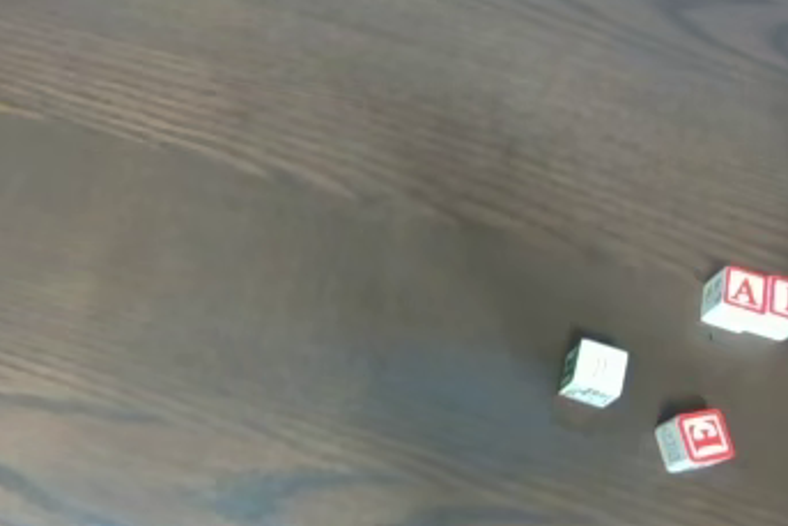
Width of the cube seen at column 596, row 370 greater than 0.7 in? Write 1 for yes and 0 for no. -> 1
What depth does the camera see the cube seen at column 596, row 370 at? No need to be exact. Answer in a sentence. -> I'd estimate 18 in.
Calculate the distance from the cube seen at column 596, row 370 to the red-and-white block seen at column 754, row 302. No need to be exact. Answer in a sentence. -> I'd say 5 in.
